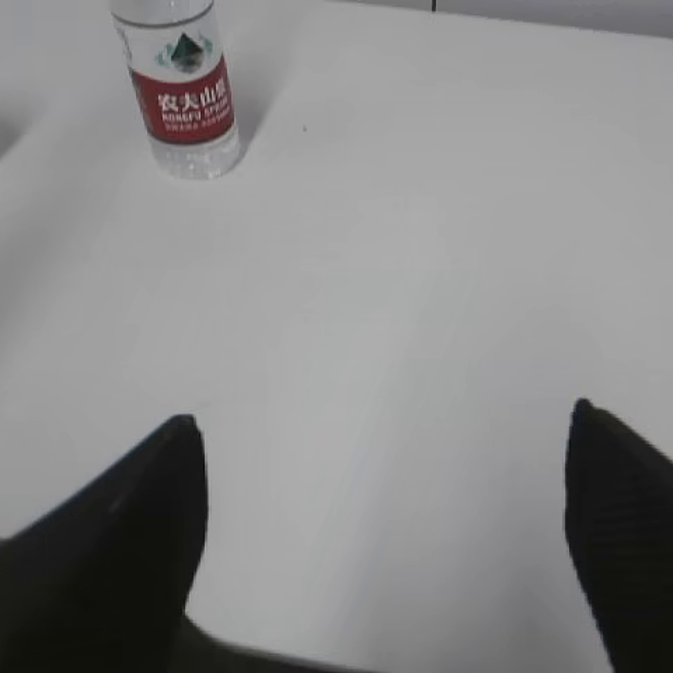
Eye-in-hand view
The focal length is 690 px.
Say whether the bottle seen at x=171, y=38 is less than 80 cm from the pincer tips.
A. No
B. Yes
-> B
